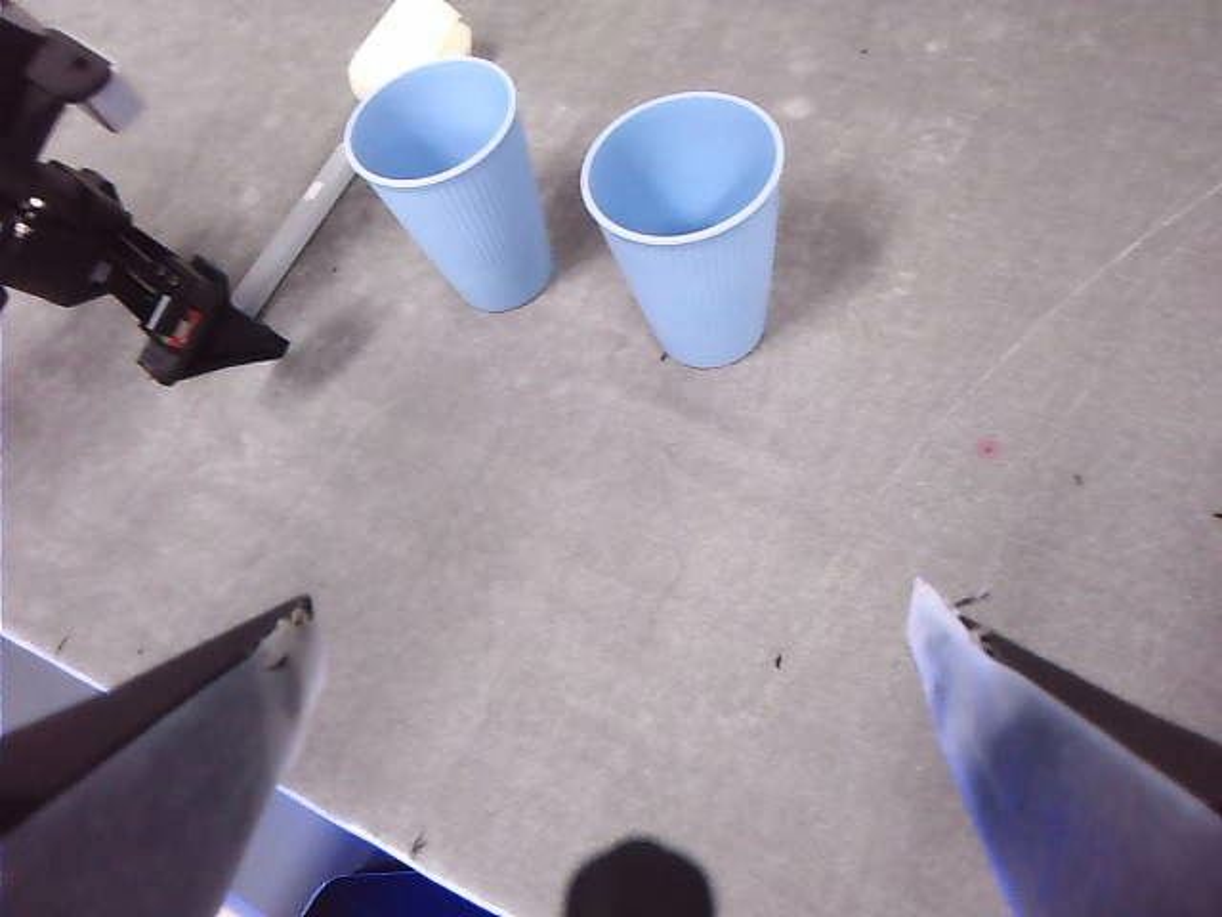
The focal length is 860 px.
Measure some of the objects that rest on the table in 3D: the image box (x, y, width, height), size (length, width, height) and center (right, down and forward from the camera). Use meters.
- light blue plastic cup: [580, 92, 205, 277]; [0.080, 0.079, 0.104]; [0.039, -0.095, 0.394] m

